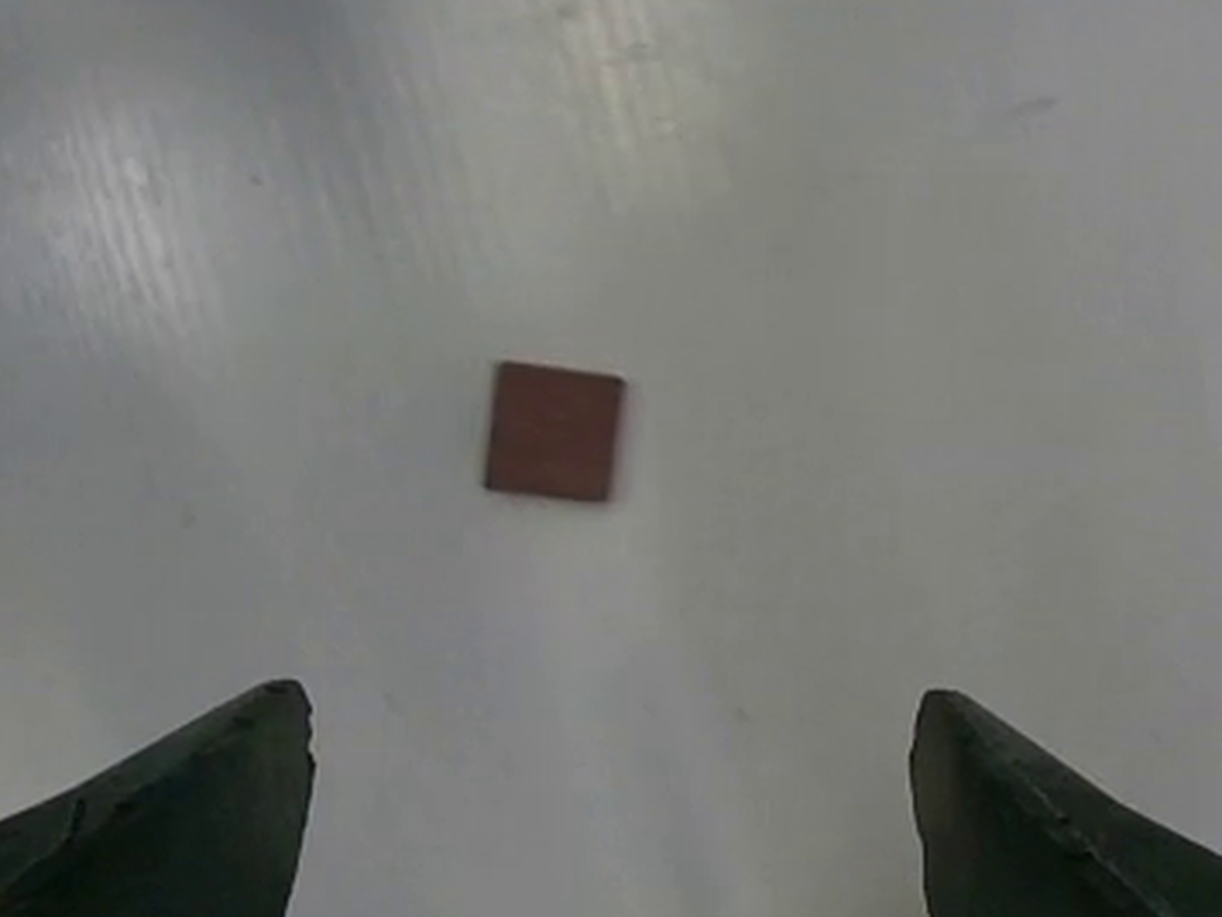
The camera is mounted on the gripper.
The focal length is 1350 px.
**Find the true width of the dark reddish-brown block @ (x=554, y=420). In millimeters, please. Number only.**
29

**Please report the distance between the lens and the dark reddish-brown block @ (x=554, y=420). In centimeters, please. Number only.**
31.5

